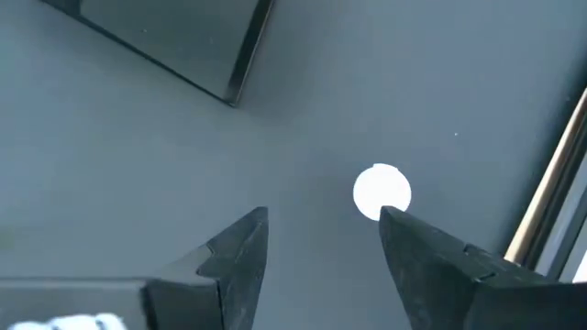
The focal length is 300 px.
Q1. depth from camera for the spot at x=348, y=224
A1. About 20.3 cm from the camera.

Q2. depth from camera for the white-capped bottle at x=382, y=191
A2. About 14.0 cm from the camera.

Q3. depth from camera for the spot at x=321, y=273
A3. About 20.5 cm from the camera.

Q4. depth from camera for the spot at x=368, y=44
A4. About 20.4 cm from the camera.

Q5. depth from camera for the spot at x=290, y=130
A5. About 21.2 cm from the camera.

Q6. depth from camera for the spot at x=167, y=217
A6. About 22.8 cm from the camera.

